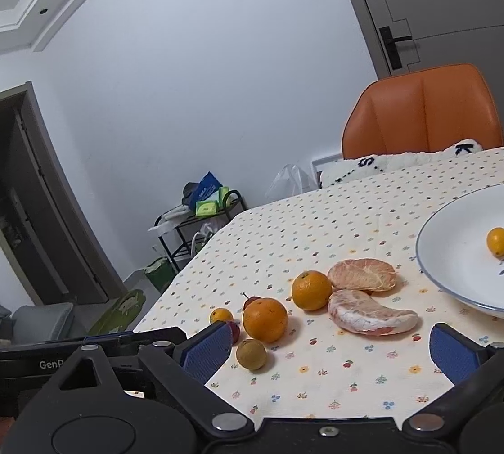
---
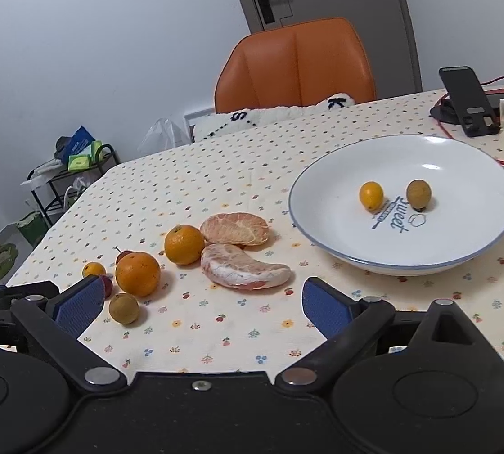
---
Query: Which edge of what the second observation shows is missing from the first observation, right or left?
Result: right
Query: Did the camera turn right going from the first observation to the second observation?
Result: yes
